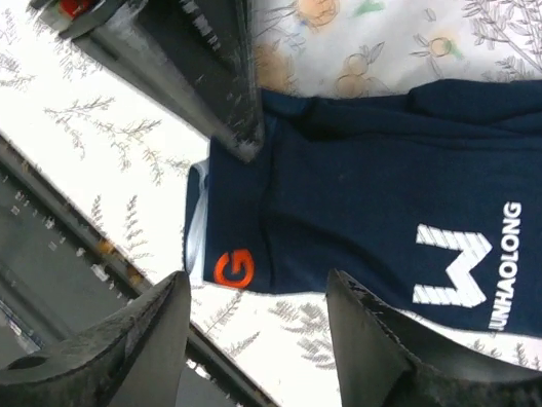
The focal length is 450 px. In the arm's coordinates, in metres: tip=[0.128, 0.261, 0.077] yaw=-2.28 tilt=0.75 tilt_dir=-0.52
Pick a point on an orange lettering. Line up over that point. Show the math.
Orange lettering: pixel (241, 262)
Where the gripper would land: (282, 247)
Offset right in the picture ≈ -0.017 m
Offset up in the picture ≈ -0.006 m
Picture right, in the arm's axes = (cos(yaw), sin(yaw)) = (cos(-2.28), sin(-2.28)) = (-0.651, -0.759)
Picture up, in the arm's axes = (-sin(yaw), cos(yaw)) = (0.759, -0.651)
Move = offset right × picture right + offset up × picture up = -0.017 × (-0.651, -0.759) + (-0.006) × (0.759, -0.651) = (0.007, 0.017) m
New position = tip + move = (0.128, 0.261) + (0.007, 0.017) = (0.135, 0.278) m
Distance to move = √(0.007² + 0.017²) = 0.018 m
Lined up already (within 0.02 m)? 0.018 < 0.02, so yes
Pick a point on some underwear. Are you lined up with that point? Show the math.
Underwear: pixel (490, 195)
Where the gripper would land: (282, 247)
Offset right in the picture ≈ 0.091 m
Offset up in the picture ≈ 0.025 m
Picture right, in the arm's axes = (cos(yaw), sin(yaw)) = (cos(-2.28), sin(-2.28)) = (-0.651, -0.759)
Picture up, in the arm's axes = (-sin(yaw), cos(yaw)) = (0.759, -0.651)
Move = offset right × picture right + offset up × picture up = 0.091 × (-0.651, -0.759) + 0.025 × (0.759, -0.651) = (-0.040, -0.085) m
New position = tip + move = (0.128, 0.261) + (-0.040, -0.085) = (0.088, 0.176) m
Distance to move = √((-0.040)² + (-0.085)²) = 0.094 m
Lined up (within 0.02 m)? 0.094 ≥ 0.02, so no
